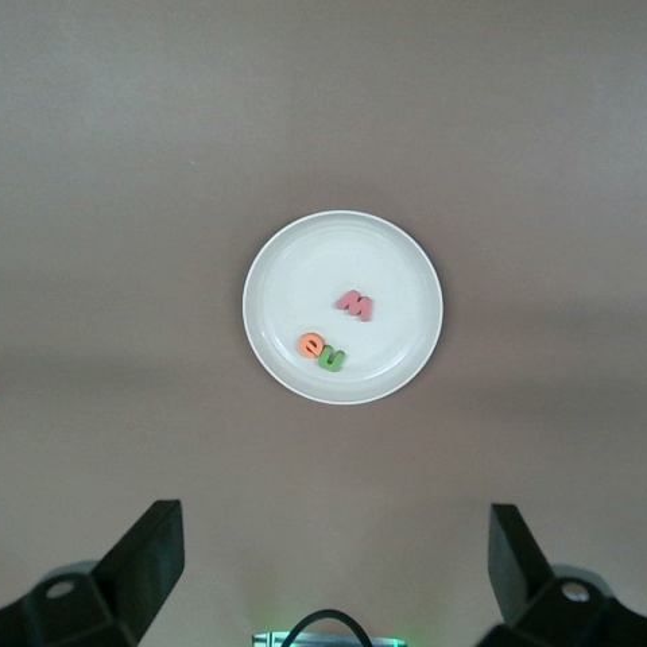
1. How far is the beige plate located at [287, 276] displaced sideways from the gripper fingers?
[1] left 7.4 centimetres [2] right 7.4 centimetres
1
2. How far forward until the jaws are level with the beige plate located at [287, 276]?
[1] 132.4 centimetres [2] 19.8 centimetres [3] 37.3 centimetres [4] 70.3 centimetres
3
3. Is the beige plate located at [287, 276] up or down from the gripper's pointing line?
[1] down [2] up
2
